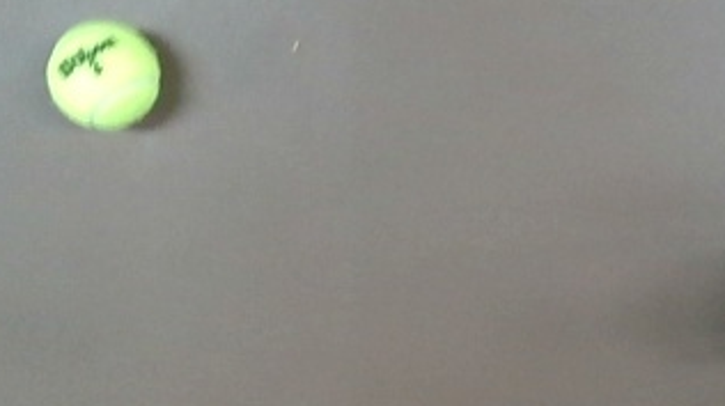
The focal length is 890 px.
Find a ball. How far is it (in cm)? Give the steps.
Location: (104, 72)
Opposite edges: (47, 75), (159, 75)
Span in the image = 159 − 47 = 112 px
Real span ≈ 6.9 cm
Depth = focal length × real span ÷ span in the image = 890 × 6.9 ÷ 112 = 54.8 cm
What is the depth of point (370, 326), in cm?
63.9
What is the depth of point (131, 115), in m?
0.576
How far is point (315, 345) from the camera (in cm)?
64.0
